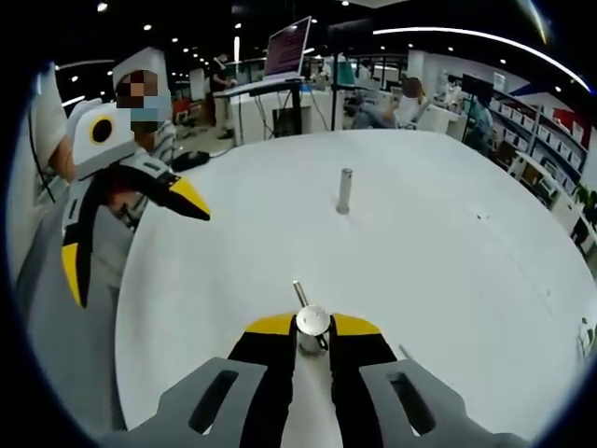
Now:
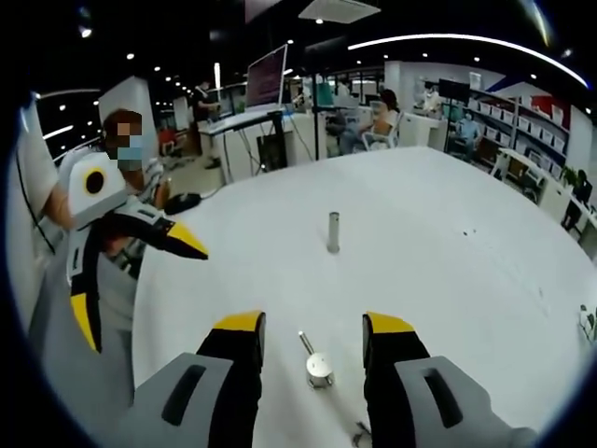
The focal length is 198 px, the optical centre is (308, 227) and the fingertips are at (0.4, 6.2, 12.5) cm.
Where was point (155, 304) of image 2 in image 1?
[148, 260]
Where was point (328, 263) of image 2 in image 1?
[335, 223]
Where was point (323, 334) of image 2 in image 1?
[320, 291]
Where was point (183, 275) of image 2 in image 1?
[182, 230]
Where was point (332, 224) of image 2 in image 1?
[344, 181]
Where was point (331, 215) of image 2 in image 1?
[344, 171]
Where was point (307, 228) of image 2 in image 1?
[316, 188]
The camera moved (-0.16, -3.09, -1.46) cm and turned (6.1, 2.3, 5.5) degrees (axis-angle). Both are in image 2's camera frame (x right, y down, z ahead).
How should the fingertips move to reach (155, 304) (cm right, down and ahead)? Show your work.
Same point in image 1: (148, 260)
Lens distortion: too large to triangulate
Estimated depth ~ 21.1 cm
Right of the camera ~ -22.8 cm
Down from the camera ~ 11.5 cm
Offset = (right, down, depth) - fingertips = (-22.8, 11.5, 21.1) - (0.4, 6.2, 12.5) = (-23.2, 5.3, 8.6) cm
Between the fingers? no
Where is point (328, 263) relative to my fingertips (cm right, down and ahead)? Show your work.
Same point in image 1: (335, 223)
Lens distortion: small
With the camera's turn undone = (335, 223) rotated by (-6.1, -2.3, -5.5) degrees = (328, 242)
Parallax in y = 242 - 263 = -21 px
Pixels from centre = 242 - 227 = 15 px
Depth = (focal length * move down - pixels from centre * move ahead) / parallax = (198 * (-3.09) - 15 * (-1.46)) / (-21) = (-611.82 - (-21.9)) / (-21) = -589.92 / (-21) = 28.1 cm
Right of the camera = (x - centre x) * depth / focal length = (328 - 308) * 28.1 / 198 = 2.8 cm
Down from the camera = (y - centre y) * depth / focal length = (263 - 227) * 28.1 / 198 = 5.1 cm
Offset = (right, down, depth) - fingertips = (2.8, 5.1, 28.1) - (0.4, 6.2, 12.5) = (2.4, -1.1, 15.6) cm
Between the fingers? no
